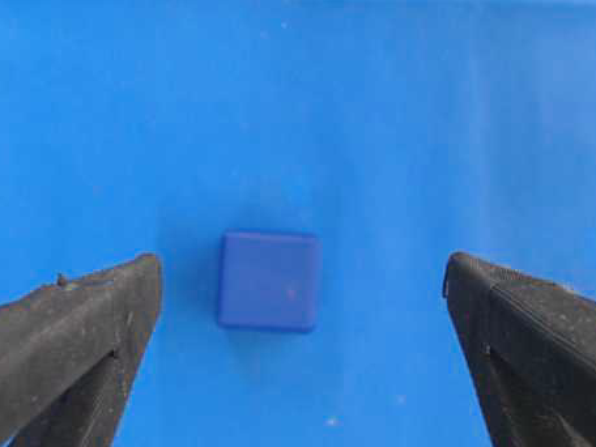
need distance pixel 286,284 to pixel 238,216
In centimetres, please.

5.6 cm

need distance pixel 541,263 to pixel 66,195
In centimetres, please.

21.2 cm

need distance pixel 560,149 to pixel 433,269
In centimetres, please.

8.0 cm

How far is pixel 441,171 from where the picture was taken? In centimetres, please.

37.3 cm

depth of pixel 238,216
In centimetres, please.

36.5 cm

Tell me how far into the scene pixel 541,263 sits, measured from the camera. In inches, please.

14.7 in

